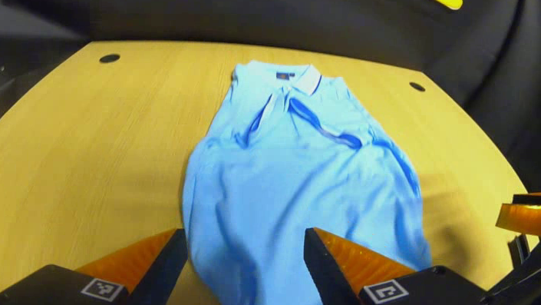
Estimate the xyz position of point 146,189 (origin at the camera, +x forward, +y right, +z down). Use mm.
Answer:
(265, -146, 54)

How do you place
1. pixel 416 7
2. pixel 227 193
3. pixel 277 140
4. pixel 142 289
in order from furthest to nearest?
pixel 416 7 > pixel 277 140 > pixel 227 193 > pixel 142 289

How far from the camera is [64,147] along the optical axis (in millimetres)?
272

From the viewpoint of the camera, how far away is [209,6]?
0.469m

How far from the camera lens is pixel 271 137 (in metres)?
0.353

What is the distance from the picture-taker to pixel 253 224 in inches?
10.15

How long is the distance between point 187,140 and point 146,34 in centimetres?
43.3

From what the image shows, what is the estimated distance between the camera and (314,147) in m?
0.351

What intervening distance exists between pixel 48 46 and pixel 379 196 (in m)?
0.869

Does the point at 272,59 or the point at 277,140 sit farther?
the point at 272,59

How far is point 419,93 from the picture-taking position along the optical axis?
571mm

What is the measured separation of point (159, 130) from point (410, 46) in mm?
726

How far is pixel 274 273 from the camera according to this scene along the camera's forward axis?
220 mm

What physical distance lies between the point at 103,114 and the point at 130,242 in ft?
0.829

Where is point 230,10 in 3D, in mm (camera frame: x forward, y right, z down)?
(486, -89, -380)

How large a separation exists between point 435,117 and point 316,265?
55.7 centimetres

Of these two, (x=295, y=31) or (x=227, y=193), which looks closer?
(x=227, y=193)

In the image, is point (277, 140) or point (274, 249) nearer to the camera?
point (274, 249)

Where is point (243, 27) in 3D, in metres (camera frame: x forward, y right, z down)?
(0.536, -0.062, -0.353)

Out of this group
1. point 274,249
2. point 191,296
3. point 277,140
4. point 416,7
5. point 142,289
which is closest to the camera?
point 142,289

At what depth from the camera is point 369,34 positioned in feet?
1.849

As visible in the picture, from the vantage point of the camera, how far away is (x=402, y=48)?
0.605 meters

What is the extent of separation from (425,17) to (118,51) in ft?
2.826
